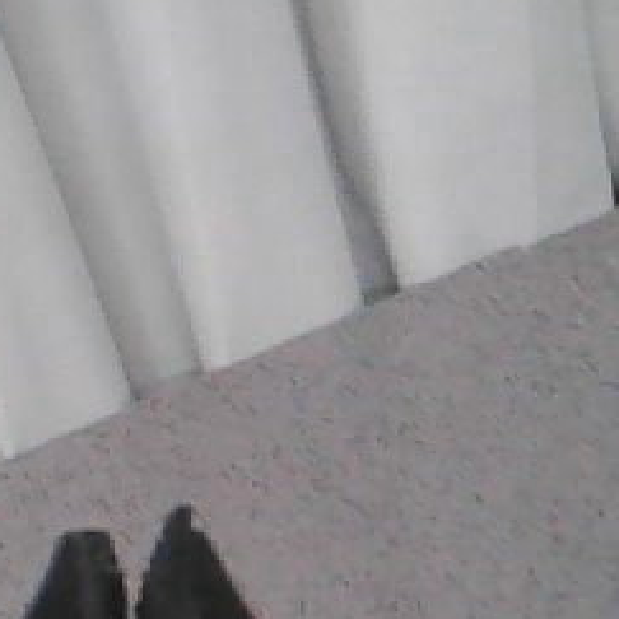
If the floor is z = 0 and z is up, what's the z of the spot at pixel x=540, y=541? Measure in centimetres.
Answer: 0.0 cm
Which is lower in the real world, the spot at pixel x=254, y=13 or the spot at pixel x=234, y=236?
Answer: the spot at pixel x=234, y=236
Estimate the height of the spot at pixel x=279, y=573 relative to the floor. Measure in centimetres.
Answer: 0.0 cm
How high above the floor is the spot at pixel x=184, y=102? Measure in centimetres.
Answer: 15.8 cm
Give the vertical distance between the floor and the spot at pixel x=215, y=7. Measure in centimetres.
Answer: 19.1 cm
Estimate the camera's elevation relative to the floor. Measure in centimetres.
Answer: 41.7 cm
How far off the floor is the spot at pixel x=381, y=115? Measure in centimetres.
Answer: 10.6 cm
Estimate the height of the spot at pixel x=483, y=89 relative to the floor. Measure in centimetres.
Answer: 10.6 cm
